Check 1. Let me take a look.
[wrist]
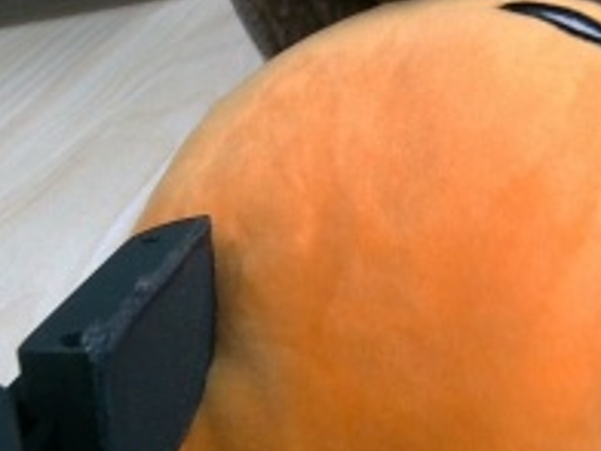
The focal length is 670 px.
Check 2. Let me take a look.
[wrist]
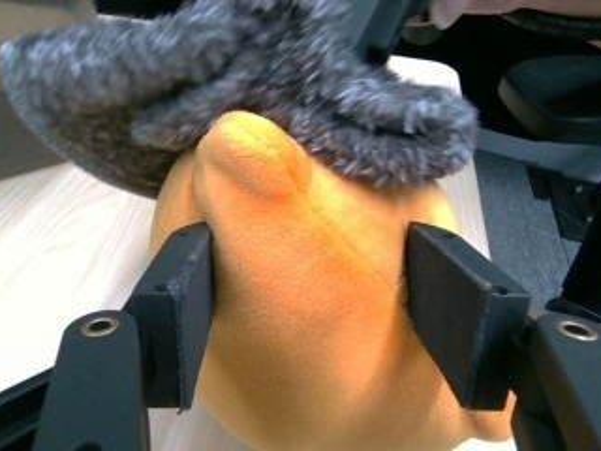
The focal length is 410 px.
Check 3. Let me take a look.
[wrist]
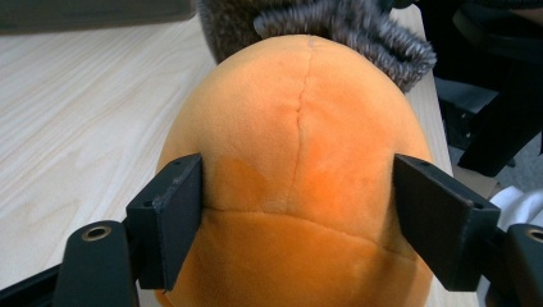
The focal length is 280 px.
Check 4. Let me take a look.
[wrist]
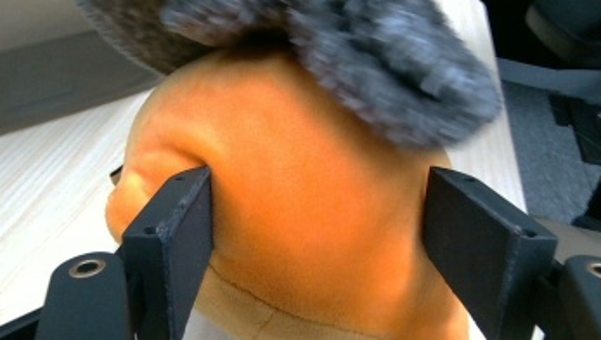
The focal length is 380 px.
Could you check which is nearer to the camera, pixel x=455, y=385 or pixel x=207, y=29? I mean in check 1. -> Pixel x=455, y=385
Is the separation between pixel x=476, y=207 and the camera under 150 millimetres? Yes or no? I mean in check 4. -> Yes
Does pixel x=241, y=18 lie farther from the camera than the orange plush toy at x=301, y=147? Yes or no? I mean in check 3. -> Yes
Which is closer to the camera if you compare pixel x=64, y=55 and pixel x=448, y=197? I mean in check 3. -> Pixel x=448, y=197
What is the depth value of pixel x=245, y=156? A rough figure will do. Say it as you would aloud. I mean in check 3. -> Eighty millimetres
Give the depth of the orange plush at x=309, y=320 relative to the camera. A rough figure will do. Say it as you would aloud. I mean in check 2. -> Eighty-seven millimetres
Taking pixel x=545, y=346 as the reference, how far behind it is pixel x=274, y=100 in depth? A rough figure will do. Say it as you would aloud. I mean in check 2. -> Forty-five millimetres
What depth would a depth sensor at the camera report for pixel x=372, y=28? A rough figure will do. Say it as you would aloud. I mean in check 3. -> One hundred thirty-one millimetres
